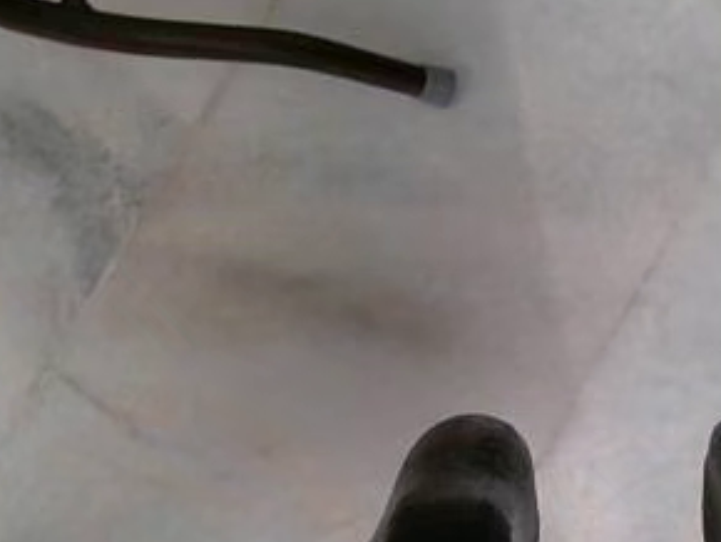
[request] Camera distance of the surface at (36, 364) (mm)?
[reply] about 701 millimeters
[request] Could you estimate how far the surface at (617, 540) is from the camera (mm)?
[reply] about 615 millimeters
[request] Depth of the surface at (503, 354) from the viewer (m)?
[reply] about 0.654 meters
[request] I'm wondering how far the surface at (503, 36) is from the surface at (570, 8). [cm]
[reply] about 5.0 centimeters
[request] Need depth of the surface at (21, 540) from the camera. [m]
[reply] about 0.676 meters
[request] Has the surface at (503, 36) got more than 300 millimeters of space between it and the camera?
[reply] yes
